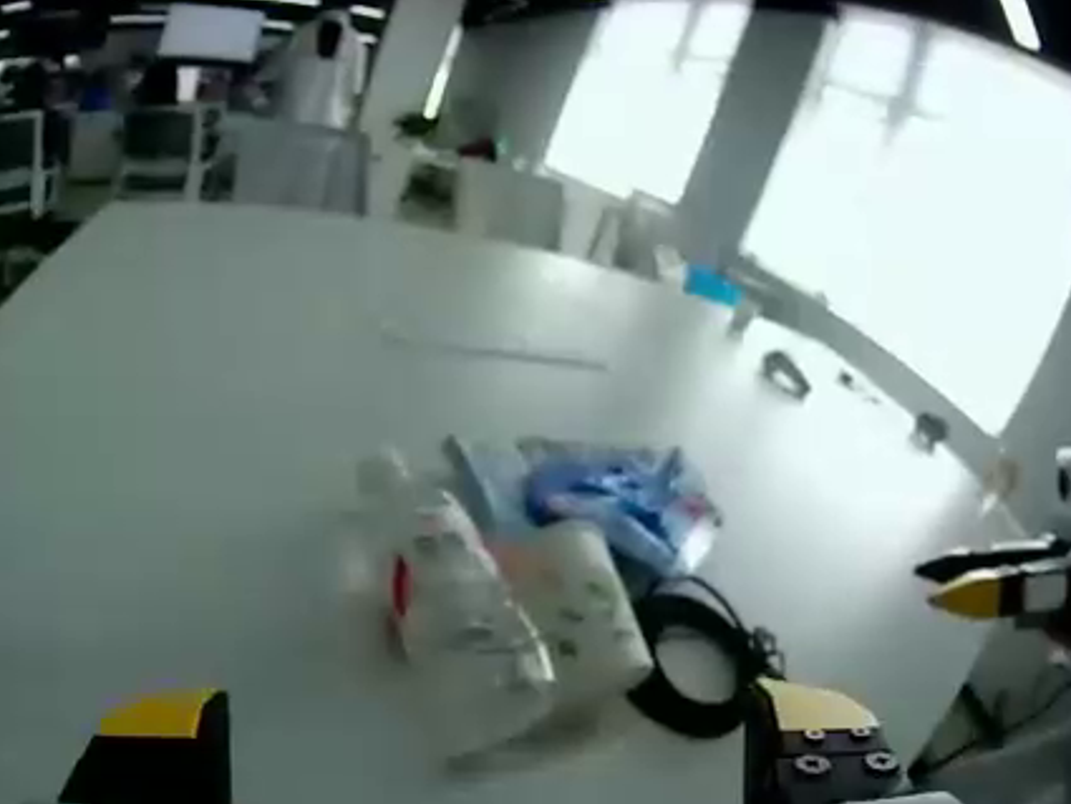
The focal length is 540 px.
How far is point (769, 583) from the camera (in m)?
0.40
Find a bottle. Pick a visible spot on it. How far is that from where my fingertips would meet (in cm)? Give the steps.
Where the fingertips would meet: at (459, 676), depth ~ 12.4 cm
Bottle: at (477, 651), depth ~ 23.3 cm
Forward = object depth - fingertip depth = 23.3 - 12.4 = 10.9 cm
Right of the fingertips ~ 0.6 cm
Down from the fingertips ~ 3.2 cm
Straight-line distance = sqrt(forward**2 + right**2 + down**2) = sqrt(10.9**2 + 0.6**2 + 3.2**2) = 11.4 cm
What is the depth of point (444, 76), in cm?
486.4
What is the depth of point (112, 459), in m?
0.30
